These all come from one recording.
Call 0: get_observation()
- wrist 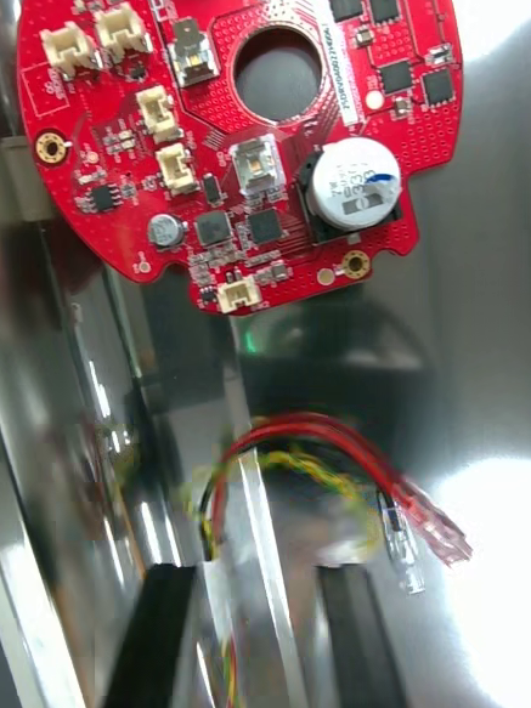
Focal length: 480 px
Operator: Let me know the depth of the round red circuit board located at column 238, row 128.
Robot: roughly 9.7 cm
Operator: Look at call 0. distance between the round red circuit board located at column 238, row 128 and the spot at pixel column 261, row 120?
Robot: roughly 0.5 cm
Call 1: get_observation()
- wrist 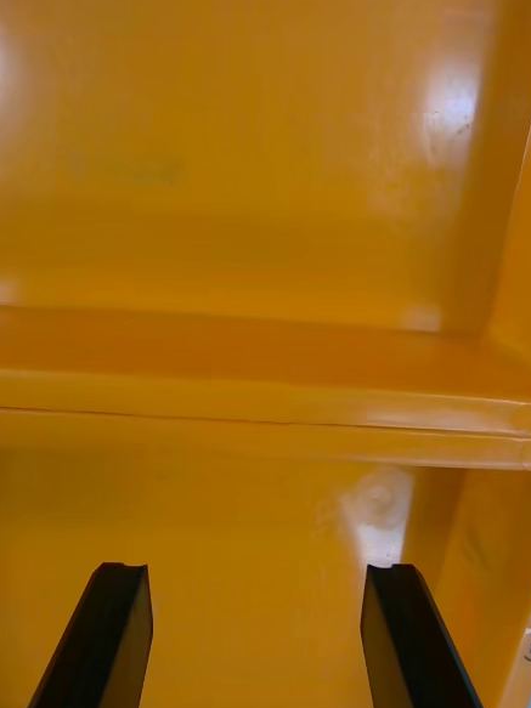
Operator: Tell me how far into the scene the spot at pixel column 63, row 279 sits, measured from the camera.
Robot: roughly 21.7 cm
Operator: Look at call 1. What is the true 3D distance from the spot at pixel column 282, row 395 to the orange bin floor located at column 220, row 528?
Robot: roughly 13.0 cm
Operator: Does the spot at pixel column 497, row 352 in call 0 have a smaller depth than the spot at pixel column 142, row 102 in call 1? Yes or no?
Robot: yes
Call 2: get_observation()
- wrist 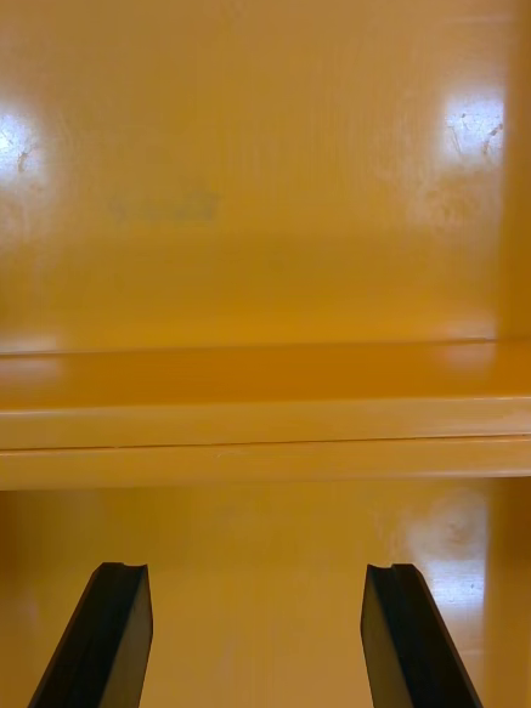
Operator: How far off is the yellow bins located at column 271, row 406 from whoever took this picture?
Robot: roughly 16.5 cm
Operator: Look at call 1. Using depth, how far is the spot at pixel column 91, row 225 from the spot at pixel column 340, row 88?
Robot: roughly 12.1 cm
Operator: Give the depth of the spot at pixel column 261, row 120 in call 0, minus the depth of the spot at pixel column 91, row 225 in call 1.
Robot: -11.3 cm
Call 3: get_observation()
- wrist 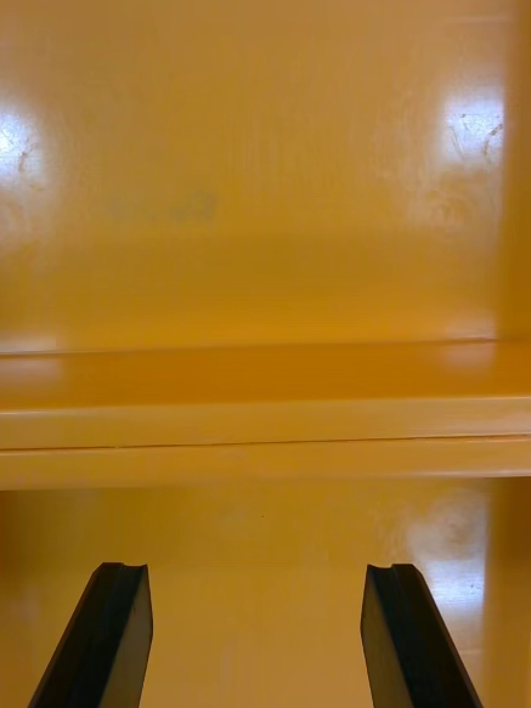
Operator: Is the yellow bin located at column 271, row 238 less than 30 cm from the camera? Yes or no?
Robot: yes
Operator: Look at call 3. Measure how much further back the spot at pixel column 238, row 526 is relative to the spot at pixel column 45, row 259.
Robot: roughly 3.3 cm
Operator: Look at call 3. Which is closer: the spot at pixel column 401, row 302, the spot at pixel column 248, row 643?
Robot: the spot at pixel column 401, row 302
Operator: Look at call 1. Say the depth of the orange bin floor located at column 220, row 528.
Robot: roughly 26.8 cm
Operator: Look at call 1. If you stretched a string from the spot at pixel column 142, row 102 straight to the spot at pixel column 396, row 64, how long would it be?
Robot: roughly 10.6 cm
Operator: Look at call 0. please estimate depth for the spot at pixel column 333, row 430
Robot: roughly 11.8 cm
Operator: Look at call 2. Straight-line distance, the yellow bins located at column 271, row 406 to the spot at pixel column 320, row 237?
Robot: roughly 8.7 cm
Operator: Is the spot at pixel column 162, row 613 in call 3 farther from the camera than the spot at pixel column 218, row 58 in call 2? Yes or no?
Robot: yes
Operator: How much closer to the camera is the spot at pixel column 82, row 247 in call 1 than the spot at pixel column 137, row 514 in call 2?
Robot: 3.4 cm
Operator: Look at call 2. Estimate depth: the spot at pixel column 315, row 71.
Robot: roughly 19.6 cm
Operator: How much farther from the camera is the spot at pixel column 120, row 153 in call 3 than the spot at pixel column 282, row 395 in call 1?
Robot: 3.2 cm
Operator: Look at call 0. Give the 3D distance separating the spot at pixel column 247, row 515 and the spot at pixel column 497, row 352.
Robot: roughly 7.5 cm
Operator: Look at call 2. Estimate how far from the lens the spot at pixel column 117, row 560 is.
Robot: roughly 25.3 cm
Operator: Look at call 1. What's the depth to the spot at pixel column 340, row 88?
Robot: roughly 19.6 cm
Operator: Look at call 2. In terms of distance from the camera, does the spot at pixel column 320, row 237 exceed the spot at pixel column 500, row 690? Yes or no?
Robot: no
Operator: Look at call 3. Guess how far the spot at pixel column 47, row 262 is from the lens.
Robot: roughly 21.6 cm
